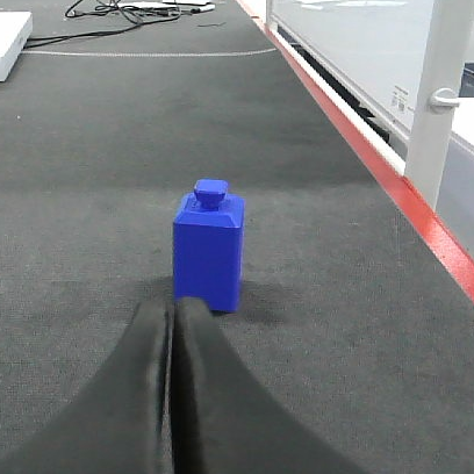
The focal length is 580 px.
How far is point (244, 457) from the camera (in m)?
0.069
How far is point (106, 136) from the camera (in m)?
0.771
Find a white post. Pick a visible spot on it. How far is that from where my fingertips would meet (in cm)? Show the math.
Where the fingertips would meet: at (171, 342), depth ≈ 12.0 cm
White post: at (433, 55), depth ≈ 57.0 cm
Forward = object depth - fingertip depth = 57.0 - 12.0 = 45.0 cm
Right of the fingertips ≈ 25.8 cm
Down from the fingertips ≈ -17.0 cm
Total distance = √(forward² + right² + down²) = √(45.0² + 25.8² + (-17.0)²) = 54.6 cm
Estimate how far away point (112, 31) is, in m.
1.539
